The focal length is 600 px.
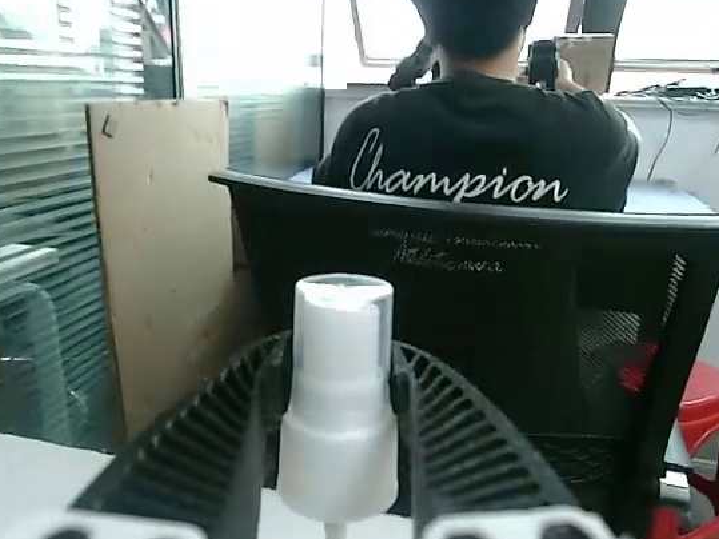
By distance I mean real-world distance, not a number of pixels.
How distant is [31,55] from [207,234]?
548 mm

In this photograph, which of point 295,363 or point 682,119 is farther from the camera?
point 682,119

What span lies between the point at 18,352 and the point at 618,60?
6.443 feet

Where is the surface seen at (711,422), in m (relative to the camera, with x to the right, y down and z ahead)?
(0.677, 0.294, 1.166)

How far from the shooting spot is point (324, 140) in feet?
6.887

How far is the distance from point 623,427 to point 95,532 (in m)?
0.658

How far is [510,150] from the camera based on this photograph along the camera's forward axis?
795 mm

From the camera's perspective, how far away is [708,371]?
126.0cm

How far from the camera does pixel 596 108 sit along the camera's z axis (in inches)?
32.71

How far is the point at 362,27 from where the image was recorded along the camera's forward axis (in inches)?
86.44

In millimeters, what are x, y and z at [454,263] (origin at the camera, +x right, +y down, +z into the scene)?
(88, -6, 561)

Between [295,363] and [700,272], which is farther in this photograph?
[700,272]

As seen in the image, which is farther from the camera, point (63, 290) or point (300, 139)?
point (300, 139)

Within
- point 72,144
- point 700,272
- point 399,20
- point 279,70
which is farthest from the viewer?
point 399,20

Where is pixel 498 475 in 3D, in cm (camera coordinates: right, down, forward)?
(2.1, 3.2, 9.3)

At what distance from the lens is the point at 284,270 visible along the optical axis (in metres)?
0.622

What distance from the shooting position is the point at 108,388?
1.139 meters

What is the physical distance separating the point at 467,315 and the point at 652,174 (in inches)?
62.03

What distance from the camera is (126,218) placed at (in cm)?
109.8

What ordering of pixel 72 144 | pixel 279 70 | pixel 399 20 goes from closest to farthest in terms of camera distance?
pixel 72 144 < pixel 279 70 < pixel 399 20

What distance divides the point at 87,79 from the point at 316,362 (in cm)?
105.6

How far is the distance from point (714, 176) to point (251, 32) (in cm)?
143.9

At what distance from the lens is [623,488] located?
2.169ft
